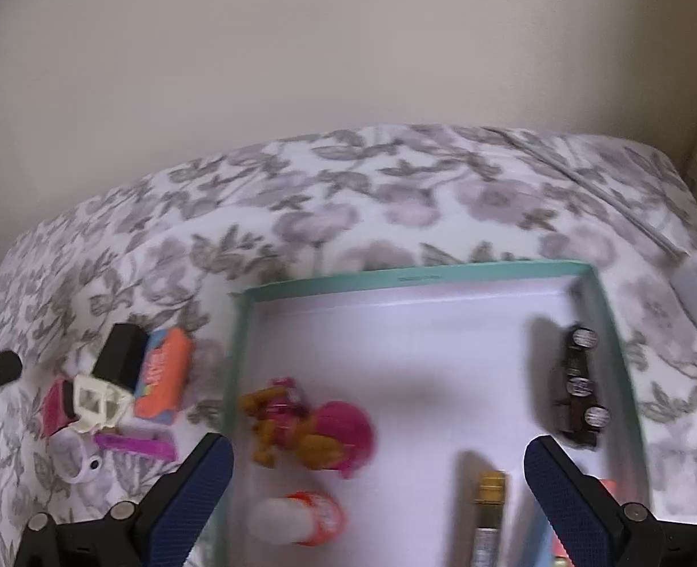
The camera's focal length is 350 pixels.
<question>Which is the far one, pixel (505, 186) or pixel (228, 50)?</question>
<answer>pixel (228, 50)</answer>
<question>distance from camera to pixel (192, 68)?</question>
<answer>13.7 inches</answer>
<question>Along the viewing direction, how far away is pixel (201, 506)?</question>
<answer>2.9 inches</answer>
